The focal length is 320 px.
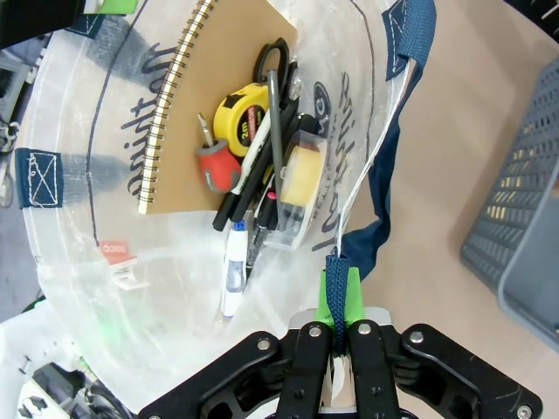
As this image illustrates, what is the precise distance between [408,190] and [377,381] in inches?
11.17

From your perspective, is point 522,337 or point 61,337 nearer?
point 522,337

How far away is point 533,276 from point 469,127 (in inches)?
7.69

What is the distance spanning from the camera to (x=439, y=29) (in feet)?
1.017

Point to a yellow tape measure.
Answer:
(242, 117)

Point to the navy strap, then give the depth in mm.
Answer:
(338, 297), 123 mm

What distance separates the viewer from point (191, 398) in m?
0.082

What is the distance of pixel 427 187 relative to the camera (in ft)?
1.057

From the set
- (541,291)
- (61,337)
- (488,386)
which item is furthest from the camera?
(61,337)

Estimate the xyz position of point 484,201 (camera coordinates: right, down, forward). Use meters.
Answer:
(0.236, -0.020, 0.307)

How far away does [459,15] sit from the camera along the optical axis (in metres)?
0.301

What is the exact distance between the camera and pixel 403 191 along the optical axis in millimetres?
328

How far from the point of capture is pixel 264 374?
9.9 centimetres

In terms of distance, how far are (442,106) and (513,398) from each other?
0.333 metres

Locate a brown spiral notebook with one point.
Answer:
[201,105]

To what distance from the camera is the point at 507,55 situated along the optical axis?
0.289 m

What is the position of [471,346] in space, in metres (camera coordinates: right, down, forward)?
(0.236, 0.155, 0.312)

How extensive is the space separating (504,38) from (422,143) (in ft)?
0.674

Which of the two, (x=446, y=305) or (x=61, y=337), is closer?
(x=446, y=305)

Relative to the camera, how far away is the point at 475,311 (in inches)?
12.25
